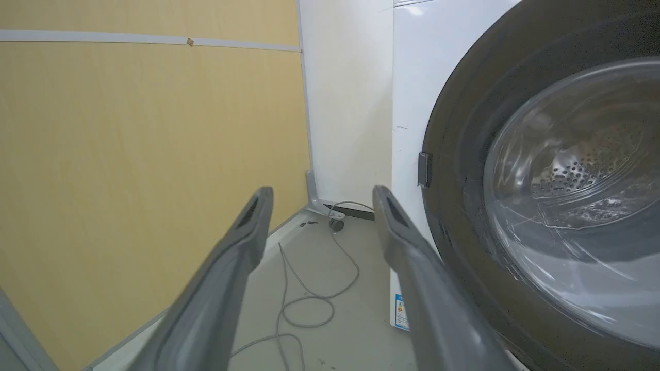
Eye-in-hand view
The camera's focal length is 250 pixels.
How far into the scene is the point at column 46, row 98, counting from the camera? Answer: 44.1 centimeters
farther from camera: the point at column 88, row 349 than the point at column 492, row 137? Answer: Yes
Compute the depth of the point at column 181, row 108 in camera coordinates. Answer: 66.9 centimeters
The point at column 461, row 102 is how far from the camera? Answer: 37.4 centimeters
How do the point at column 284, row 332 and the point at column 499, row 298 compare, which is closer to the camera? Answer: The point at column 499, row 298
I want to know how far the point at column 88, row 349 is from the point at column 46, row 98. Answer: 55.4 centimeters
How far is the point at column 181, row 108 to the point at column 492, row 137? Answer: 72.1 centimeters
If I drew a straight line from the point at column 284, row 332 to the point at column 461, row 102, how long would it be? Answer: 72.2 centimeters
